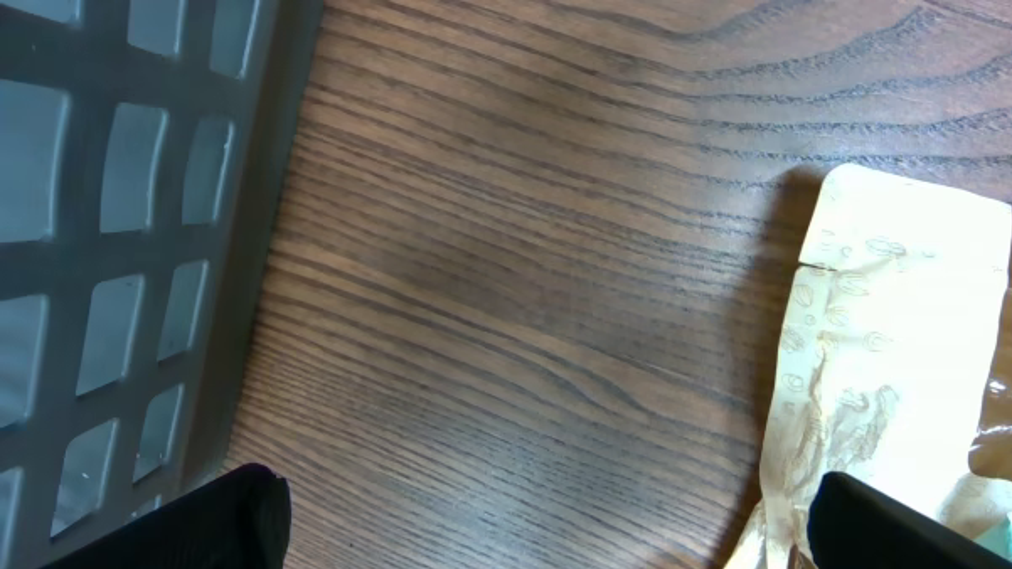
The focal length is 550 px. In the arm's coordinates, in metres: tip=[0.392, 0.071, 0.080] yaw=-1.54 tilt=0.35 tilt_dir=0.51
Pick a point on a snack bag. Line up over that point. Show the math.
Snack bag: pixel (926, 398)
Spot straight below the gripper: (581, 371)
Error right in the image ≈ 0.082 m
Error up in the image ≈ 0.009 m (as if seen from straight overhead; perspective puts the point's pixel below the landing spot)
Image right, in the arm's axes = (cos(yaw), sin(yaw)) = (cos(-1.54), sin(-1.54)) = (0.031, -1.000)
Image up, in the arm's axes = (-sin(yaw), cos(yaw)) = (1.000, 0.031)
Move = error right * image right + error up * image up = 0.082 * (0.031, -1.000) + 0.009 * (1.000, 0.031) = (0.012, -0.082) m
New position = tip + move = (0.392, 0.071) + (0.012, -0.082) = (0.404, -0.011) m
Distance to move = sqrt(0.012^2 + (-0.082)^2) = 0.083 m
Lined up to begin with (within 0.02 m)? 0.083 >= 0.02, so no
